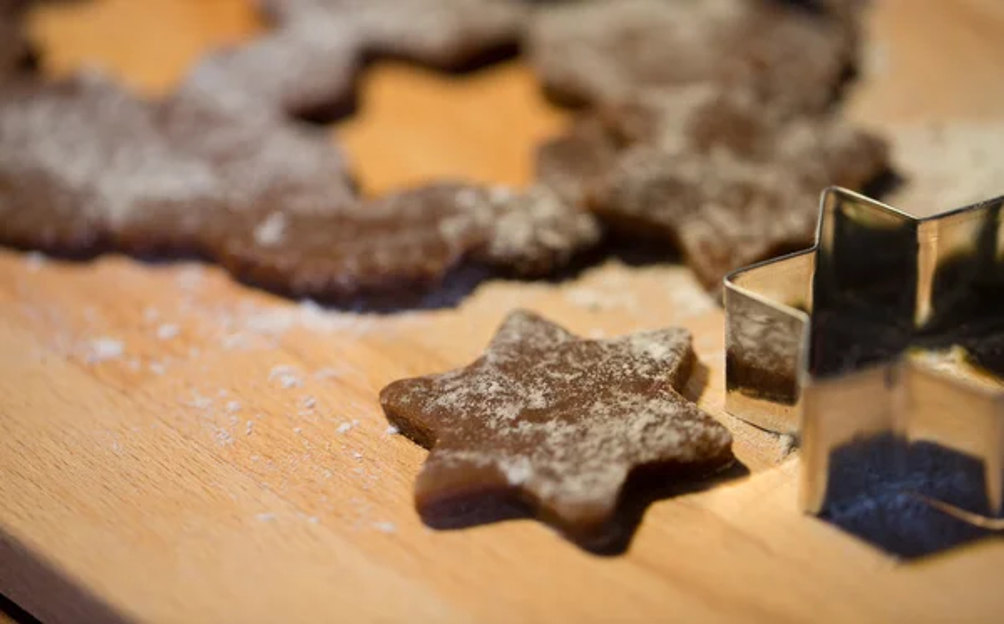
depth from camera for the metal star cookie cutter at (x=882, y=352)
Looks like 23.3 centimetres.
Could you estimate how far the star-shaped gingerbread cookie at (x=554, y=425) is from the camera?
I'd say 22.3 centimetres.
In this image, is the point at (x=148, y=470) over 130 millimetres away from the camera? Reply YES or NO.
YES
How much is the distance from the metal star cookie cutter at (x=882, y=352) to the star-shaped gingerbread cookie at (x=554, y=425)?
Roughly 4.8 centimetres.
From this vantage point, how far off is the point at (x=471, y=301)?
Somewhere near 26.4 centimetres.
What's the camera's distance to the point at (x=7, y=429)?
It's roughly 24.3 centimetres from the lens.
